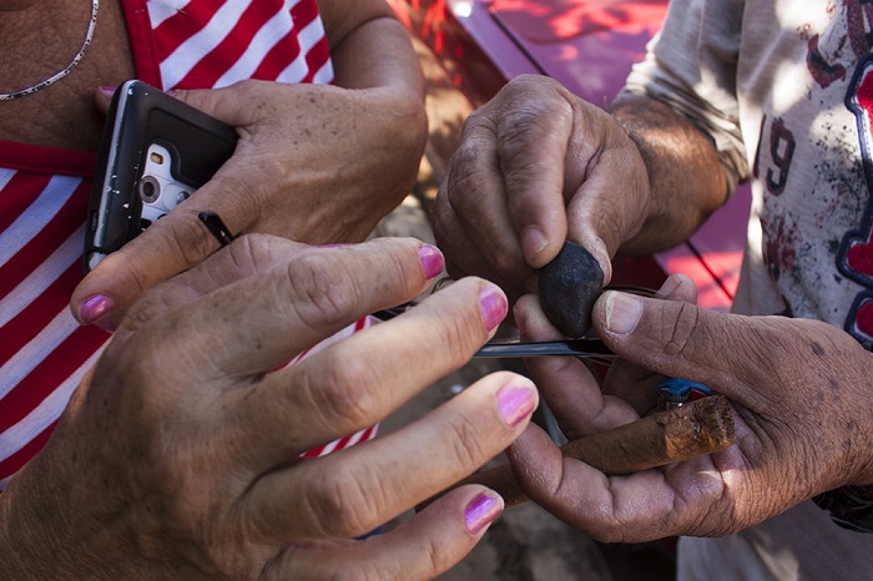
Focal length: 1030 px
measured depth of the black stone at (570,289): 0.42 metres
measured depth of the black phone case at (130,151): 0.39 metres
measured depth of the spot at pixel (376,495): 0.31 metres
